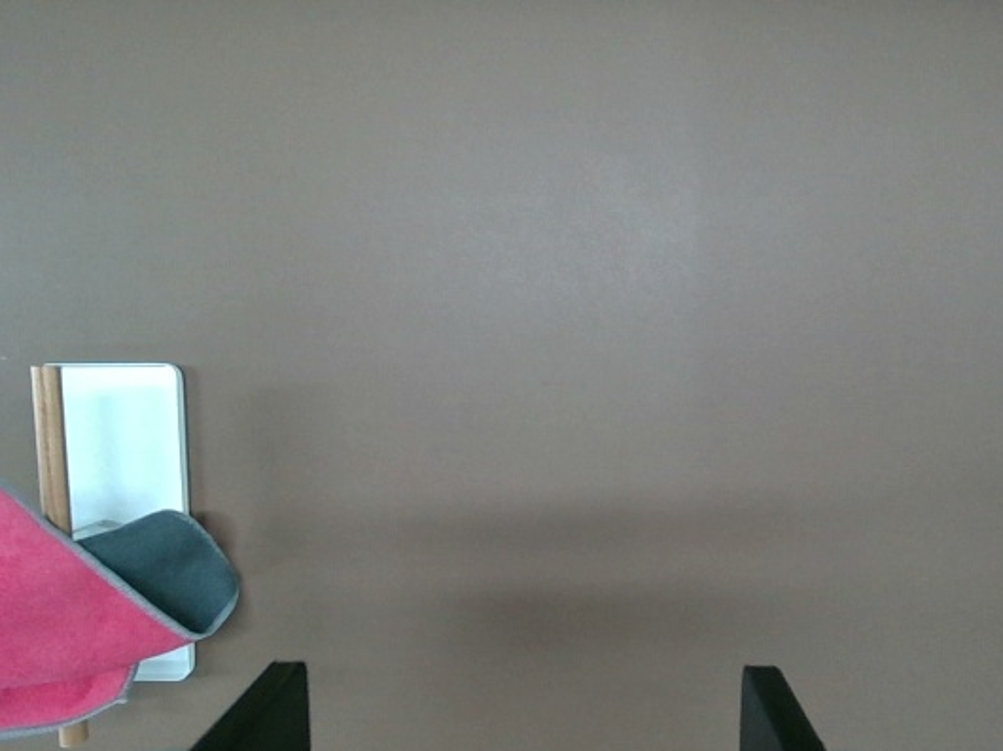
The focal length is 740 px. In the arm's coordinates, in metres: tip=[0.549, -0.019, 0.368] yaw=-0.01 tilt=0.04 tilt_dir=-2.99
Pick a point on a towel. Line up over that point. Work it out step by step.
Towel: at (63, 611)
Going straight down, the gripper lands at: (582, 438)
Gap right in the image ≈ -0.311 m
Gap up in the image ≈ -0.084 m
Image right, in the arm's axes = (cos(yaw), sin(yaw)) = (cos(-0.01), sin(-0.01)) = (1.000, -0.010)
Image up, in the arm's axes = (-sin(yaw), cos(yaw)) = (0.010, 1.000)
Move = gap right · image right + gap up · image up = -0.311 · (1.000, -0.010) + (-0.084) · (0.010, 1.000) = (-0.312, -0.081) m
Goal = tip + move = (0.549, -0.019) + (-0.312, -0.081) = (0.237, -0.100) m
Length of the move = √((-0.312)² + (-0.081)²) = 0.322 m
Already lined up (within 0.02 m)? 0.322 ≥ 0.02, so no
